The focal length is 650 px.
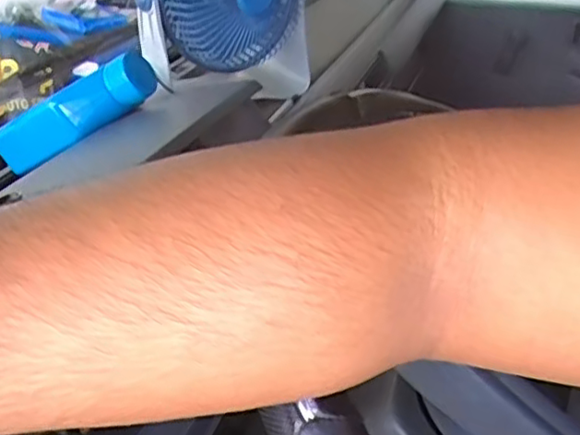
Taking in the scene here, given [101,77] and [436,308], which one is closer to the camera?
[436,308]

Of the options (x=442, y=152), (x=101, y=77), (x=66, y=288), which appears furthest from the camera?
(x=101, y=77)

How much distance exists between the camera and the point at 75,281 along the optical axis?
0.605 ft

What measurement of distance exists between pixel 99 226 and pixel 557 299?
13.7 centimetres

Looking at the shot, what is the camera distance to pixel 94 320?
18.3cm

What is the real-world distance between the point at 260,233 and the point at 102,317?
50 mm

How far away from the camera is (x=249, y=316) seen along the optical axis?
18.4cm

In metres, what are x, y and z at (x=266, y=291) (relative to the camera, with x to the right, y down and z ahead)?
(-0.007, 0.021, 0.184)

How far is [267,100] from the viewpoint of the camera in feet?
2.36

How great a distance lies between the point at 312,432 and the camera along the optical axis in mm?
226

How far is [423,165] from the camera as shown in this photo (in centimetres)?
20.3

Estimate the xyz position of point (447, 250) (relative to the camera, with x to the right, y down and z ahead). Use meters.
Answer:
(0.049, 0.010, 0.200)

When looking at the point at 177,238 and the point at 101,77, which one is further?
the point at 101,77

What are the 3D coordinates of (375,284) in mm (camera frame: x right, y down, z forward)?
(26, 20, 195)

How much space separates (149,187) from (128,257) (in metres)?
0.03

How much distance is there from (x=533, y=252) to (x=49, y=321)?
14.1cm

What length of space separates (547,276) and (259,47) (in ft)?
1.84

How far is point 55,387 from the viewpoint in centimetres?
18.7

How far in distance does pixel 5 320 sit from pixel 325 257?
0.298ft

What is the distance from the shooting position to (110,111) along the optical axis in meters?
0.56

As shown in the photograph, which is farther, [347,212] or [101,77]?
[101,77]

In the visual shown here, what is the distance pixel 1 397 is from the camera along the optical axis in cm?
18.6

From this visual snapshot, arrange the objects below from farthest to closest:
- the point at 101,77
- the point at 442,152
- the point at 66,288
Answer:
the point at 101,77 → the point at 442,152 → the point at 66,288
